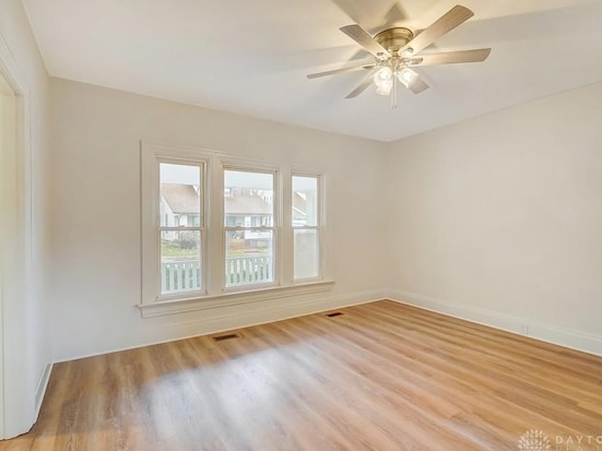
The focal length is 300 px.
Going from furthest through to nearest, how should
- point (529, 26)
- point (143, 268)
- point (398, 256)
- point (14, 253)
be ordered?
point (398, 256) → point (143, 268) → point (529, 26) → point (14, 253)

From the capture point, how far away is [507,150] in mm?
3763

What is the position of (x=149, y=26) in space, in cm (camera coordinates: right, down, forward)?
(-106, -138, 208)

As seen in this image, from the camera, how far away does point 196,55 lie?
7.98 ft

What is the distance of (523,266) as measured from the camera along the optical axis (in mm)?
3634

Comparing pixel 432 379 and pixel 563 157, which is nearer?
pixel 432 379

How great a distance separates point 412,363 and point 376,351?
1.22 feet

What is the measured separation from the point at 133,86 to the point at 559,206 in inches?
181

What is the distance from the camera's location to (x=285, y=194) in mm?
4161

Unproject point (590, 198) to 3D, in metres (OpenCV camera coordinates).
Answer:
(2.89, -0.27, 3.17)

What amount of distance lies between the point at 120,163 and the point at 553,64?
4.09 metres

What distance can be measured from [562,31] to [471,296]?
3004 mm

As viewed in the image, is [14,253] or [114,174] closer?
[14,253]

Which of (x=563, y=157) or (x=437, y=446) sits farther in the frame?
(x=563, y=157)

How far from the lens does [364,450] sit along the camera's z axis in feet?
5.78

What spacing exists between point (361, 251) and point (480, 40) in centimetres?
321

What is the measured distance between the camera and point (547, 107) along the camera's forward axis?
11.3 ft

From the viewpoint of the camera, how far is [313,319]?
4.11m

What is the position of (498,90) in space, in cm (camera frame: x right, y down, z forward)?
(202, -139, 322)

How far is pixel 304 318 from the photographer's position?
13.6 feet

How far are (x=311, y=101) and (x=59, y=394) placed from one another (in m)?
3.49

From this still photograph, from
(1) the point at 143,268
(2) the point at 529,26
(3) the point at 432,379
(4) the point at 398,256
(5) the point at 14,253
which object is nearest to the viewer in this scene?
(5) the point at 14,253

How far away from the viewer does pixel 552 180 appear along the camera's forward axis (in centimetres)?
342
